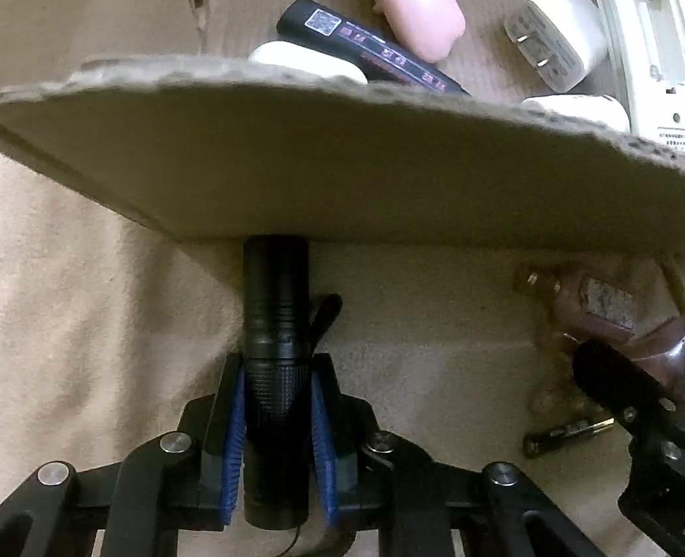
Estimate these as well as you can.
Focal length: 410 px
Of the black flashlight at pixel x=277, y=336 and the surface at x=532, y=361, nearest the camera position is the black flashlight at pixel x=277, y=336.
The depth of the QR label at pixel x=322, y=22 is 123 millimetres.
The distance from the camera to the white charger plug at pixel x=553, y=35 comes out to 126 millimetres.
Checking the surface at x=27, y=239 against the surface at x=46, y=129, the one with less depth is the surface at x=46, y=129.
In camera coordinates, the surface at x=113, y=320 has a depth of 114 millimetres.
As the crow flies, the white charger plug at pixel x=553, y=35 to the surface at x=113, y=320 is 196 millimetres.
Relative to the camera, the surface at x=485, y=399 sits at a depth of 131 millimetres.
